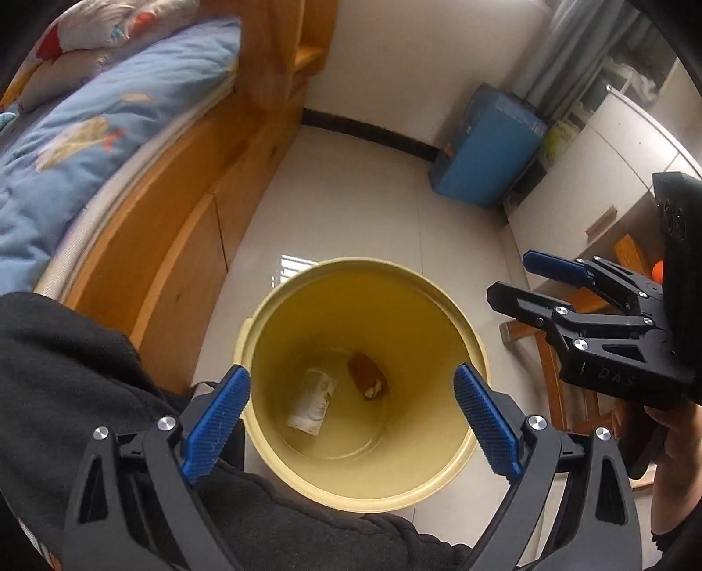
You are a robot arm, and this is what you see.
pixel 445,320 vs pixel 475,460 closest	pixel 445,320
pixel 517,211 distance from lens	81.9 centimetres
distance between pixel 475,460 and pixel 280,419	44.8 centimetres
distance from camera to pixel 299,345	46.5 centimetres
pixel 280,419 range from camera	42.8 centimetres
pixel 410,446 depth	36.2 centimetres
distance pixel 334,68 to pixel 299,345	95.3 centimetres
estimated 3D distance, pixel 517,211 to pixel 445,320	75.2 centimetres
